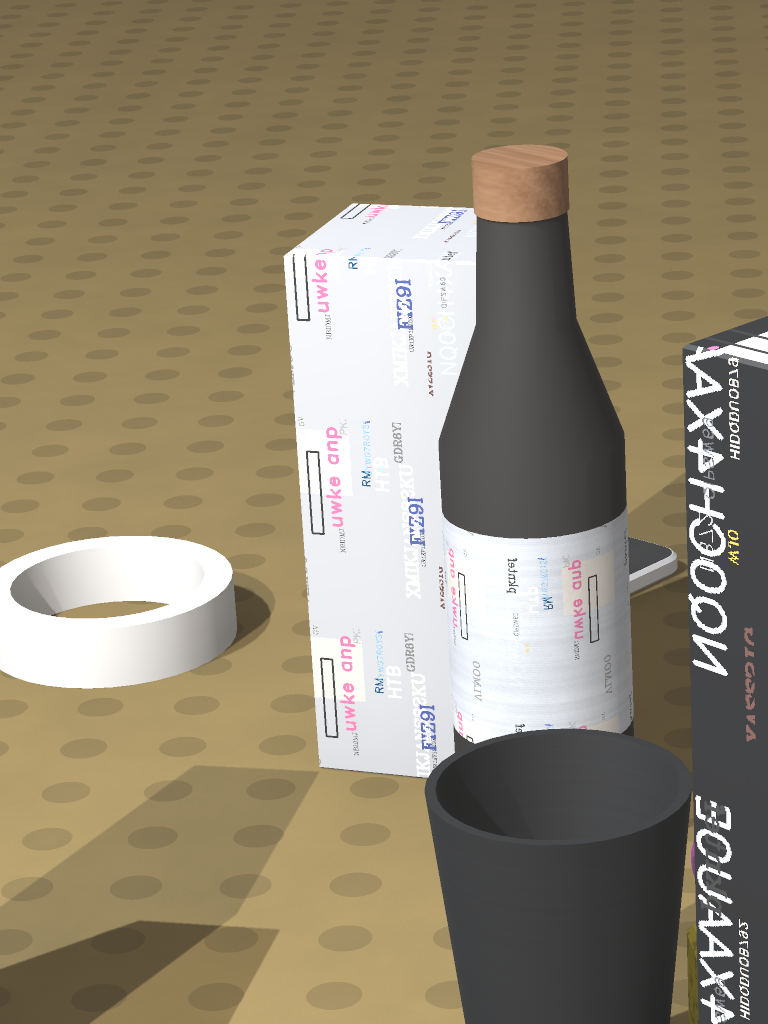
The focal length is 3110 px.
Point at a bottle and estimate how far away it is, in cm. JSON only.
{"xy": [532, 480], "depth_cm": 97.5}
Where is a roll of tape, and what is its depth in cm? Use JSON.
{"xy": [121, 638], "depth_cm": 117.3}
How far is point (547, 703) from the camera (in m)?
1.001
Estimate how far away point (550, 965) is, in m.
0.827
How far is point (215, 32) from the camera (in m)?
2.309
